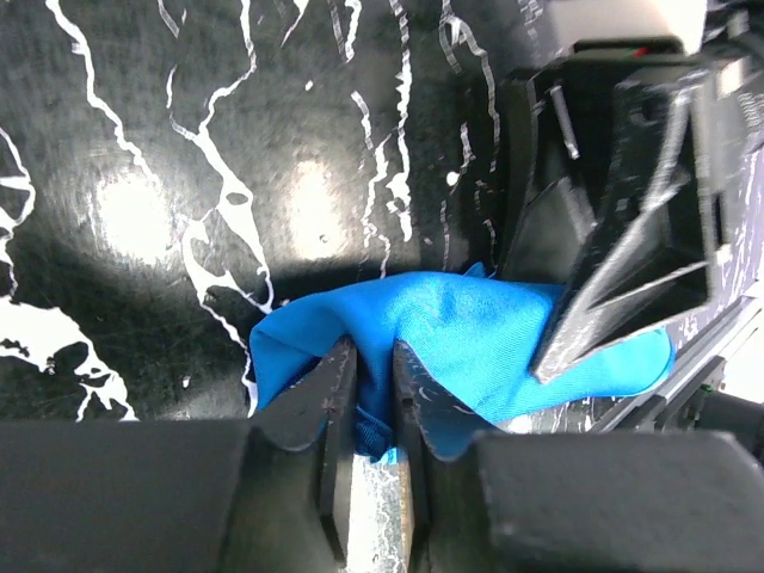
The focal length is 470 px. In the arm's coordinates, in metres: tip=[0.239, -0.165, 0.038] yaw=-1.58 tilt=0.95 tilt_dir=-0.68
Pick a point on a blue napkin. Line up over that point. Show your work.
Blue napkin: at (473, 327)
Spot straight below the gripper: (326, 332)
Offset right in the picture: about 0.035 m
Offset up in the picture: about 0.004 m
Picture right, in the arm's axes = (cos(yaw), sin(yaw)) = (cos(-1.58), sin(-1.58)) = (-0.009, -1.000)
Picture up, in the arm's axes = (-sin(yaw), cos(yaw)) = (1.000, -0.009)
Move = offset right * picture right + offset up * picture up = 0.035 * (-0.009, -1.000) + 0.004 * (1.000, -0.009) = (0.004, -0.035) m
New position = tip + move = (0.239, -0.165) + (0.004, -0.035) = (0.243, -0.200) m
Length of the move = sqrt(0.004^2 + (-0.035)^2) = 0.035 m
Already lined up (within 0.02 m)? 0.035 >= 0.02, so no
